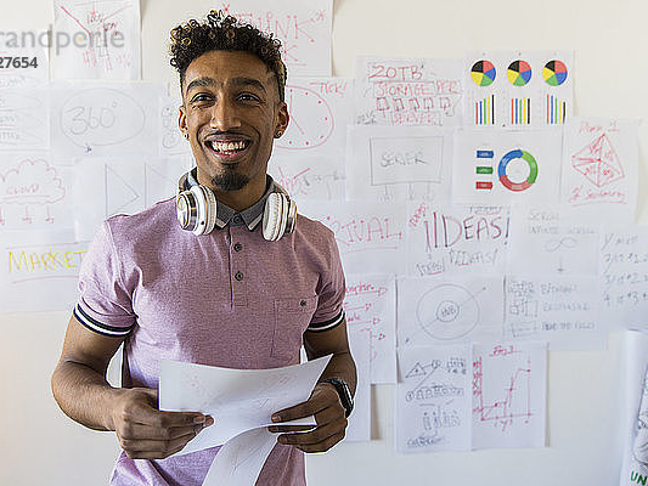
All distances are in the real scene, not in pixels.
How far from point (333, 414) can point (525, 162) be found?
51.9 inches

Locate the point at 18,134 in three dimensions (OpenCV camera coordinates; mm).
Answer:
(-876, -312, 1930)

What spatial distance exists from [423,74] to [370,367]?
92 centimetres

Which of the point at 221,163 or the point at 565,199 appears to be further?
the point at 565,199

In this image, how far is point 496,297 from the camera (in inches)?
85.0

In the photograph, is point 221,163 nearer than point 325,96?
Yes

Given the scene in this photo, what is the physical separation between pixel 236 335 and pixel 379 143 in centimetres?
112

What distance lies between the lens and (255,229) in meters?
1.16

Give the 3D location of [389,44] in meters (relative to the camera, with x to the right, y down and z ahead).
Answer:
(0.20, -0.61, 2.07)

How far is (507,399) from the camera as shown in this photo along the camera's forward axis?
7.18ft

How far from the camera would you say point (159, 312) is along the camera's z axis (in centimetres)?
108

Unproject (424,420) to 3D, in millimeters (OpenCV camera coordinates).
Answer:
(319, 563, 2148)

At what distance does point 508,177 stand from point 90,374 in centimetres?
149

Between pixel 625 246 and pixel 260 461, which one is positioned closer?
pixel 260 461

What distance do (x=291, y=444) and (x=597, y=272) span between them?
4.88 feet

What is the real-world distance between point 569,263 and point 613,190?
27 centimetres

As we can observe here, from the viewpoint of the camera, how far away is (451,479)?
2185 mm

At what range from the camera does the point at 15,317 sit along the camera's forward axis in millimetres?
1959

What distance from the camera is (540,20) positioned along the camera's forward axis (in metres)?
2.14

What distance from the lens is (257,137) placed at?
1.14 meters

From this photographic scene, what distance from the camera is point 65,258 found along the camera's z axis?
1.97 m
